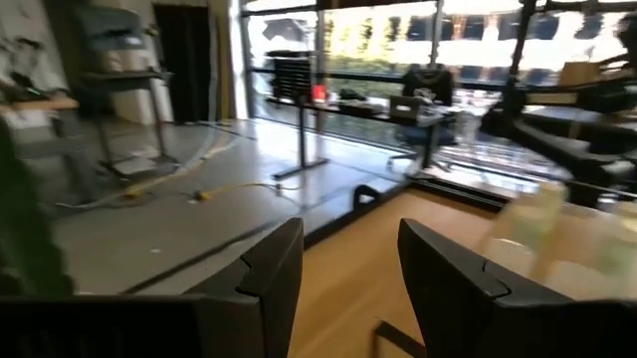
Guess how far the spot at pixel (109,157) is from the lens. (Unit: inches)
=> 126.3
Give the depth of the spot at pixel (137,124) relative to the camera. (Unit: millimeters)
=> 4522
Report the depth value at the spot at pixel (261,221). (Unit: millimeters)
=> 2445
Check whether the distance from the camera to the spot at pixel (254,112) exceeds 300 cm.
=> yes
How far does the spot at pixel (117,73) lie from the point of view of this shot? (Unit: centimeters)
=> 258.6
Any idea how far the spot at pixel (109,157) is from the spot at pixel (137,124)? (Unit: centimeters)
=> 150.6
